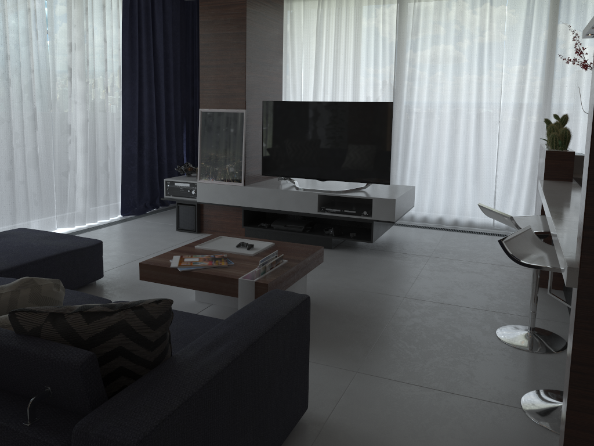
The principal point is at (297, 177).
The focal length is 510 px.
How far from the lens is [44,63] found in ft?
15.2

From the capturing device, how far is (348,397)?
2158mm

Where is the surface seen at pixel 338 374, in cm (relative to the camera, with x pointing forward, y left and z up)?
(234, -19, -90)

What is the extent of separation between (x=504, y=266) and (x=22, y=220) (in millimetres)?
4143

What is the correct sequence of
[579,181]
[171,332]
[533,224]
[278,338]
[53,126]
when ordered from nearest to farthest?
[278,338], [171,332], [533,224], [579,181], [53,126]

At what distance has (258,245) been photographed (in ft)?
10.7

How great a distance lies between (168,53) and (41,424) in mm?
5498

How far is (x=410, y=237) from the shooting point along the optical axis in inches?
197

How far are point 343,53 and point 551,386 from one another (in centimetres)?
431

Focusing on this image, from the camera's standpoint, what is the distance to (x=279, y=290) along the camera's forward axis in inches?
78.5

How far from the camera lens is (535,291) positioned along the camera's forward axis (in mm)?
2716

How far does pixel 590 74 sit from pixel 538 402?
379 centimetres

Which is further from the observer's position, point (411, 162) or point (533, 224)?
point (411, 162)

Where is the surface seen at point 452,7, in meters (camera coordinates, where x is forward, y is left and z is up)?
(5.32, -1.61, 1.76)

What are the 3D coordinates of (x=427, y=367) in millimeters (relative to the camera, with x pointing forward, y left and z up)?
(2431, -621, -901)

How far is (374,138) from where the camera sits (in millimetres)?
4399

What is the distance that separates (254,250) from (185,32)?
422 cm

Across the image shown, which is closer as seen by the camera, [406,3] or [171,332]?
[171,332]

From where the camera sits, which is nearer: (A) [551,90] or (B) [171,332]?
(B) [171,332]

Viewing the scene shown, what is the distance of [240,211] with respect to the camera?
15.8ft

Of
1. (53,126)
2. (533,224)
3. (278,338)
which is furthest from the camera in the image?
(53,126)

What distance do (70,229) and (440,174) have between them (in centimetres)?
386

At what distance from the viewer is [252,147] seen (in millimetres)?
4861
